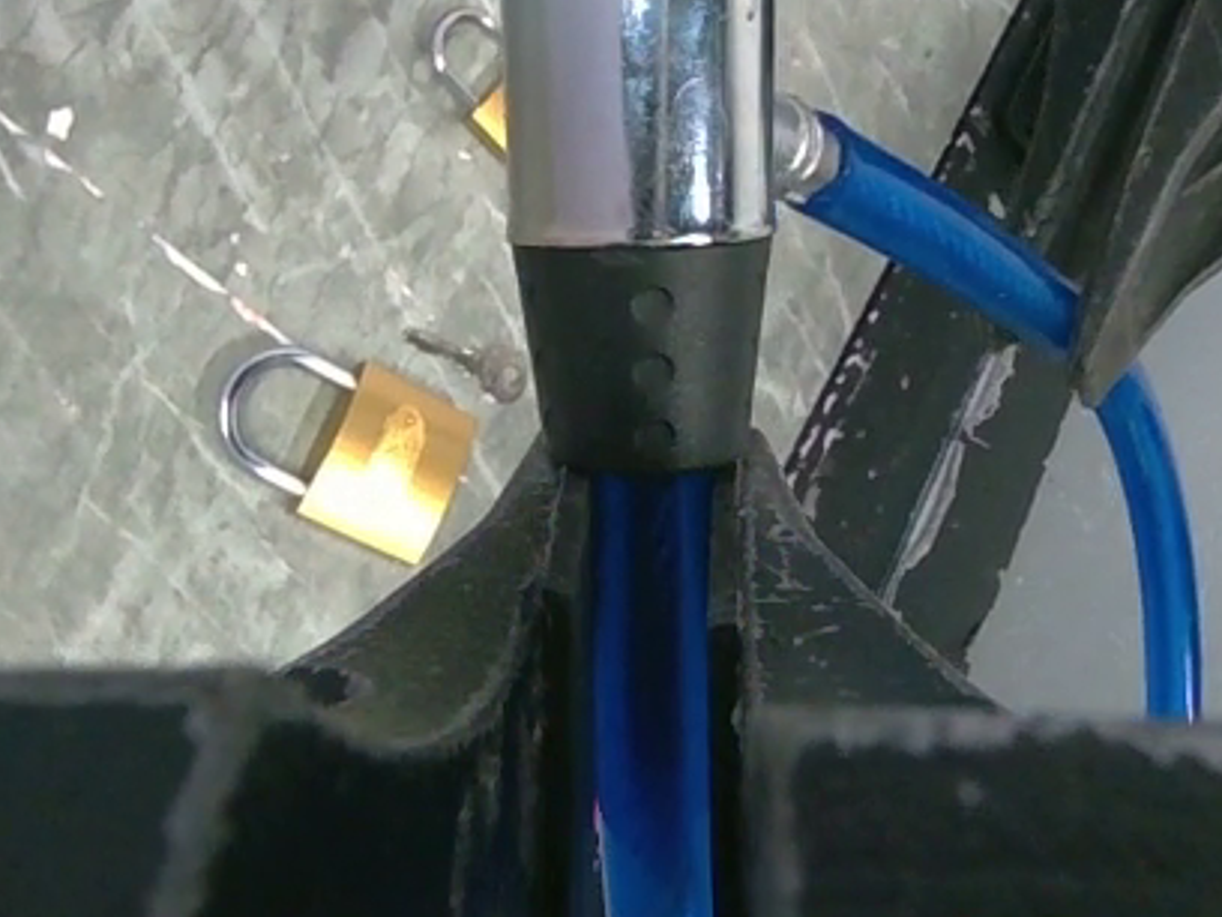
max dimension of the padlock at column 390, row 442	0.071 m
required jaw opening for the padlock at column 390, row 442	0.045 m
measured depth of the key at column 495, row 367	0.413 m
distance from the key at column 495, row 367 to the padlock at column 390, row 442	0.051 m
